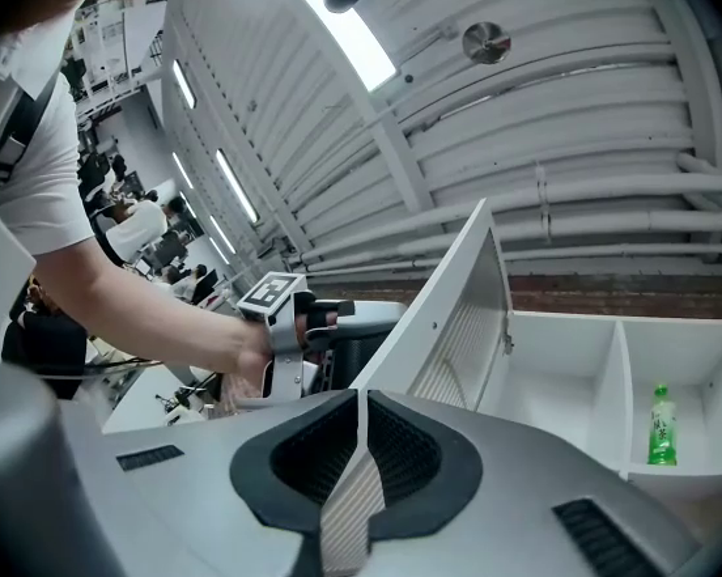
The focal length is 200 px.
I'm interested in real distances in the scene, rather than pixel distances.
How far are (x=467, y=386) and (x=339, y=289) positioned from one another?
187.9 centimetres

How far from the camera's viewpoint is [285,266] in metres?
3.029

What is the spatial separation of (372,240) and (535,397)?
4.486 ft

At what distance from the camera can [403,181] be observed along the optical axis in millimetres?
1224

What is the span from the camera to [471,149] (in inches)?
39.13

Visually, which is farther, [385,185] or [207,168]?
[207,168]

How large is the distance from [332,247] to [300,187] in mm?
1002

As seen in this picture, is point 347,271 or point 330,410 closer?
point 330,410

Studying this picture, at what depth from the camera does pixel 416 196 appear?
4.107 feet

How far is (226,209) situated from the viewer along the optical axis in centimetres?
418.1

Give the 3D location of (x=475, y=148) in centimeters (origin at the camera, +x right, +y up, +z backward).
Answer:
(70.4, 87.2, -97.4)

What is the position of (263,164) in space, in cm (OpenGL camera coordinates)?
(-135.6, 173.3, -233.8)

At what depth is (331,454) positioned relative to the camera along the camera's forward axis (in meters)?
0.079

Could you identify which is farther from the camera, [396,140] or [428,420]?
[396,140]

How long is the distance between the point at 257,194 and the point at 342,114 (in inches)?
71.95

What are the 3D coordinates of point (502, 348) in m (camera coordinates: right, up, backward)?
(0.330, -0.139, -0.388)

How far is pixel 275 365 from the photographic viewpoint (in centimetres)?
15.9

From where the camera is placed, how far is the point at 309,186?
82.67 inches

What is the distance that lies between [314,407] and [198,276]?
349.0cm

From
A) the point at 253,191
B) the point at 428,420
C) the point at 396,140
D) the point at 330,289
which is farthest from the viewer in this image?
the point at 253,191

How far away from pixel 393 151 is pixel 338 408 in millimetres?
1428

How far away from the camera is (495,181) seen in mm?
1023

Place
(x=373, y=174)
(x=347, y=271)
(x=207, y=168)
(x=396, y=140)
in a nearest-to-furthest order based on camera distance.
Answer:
(x=396, y=140) → (x=373, y=174) → (x=347, y=271) → (x=207, y=168)
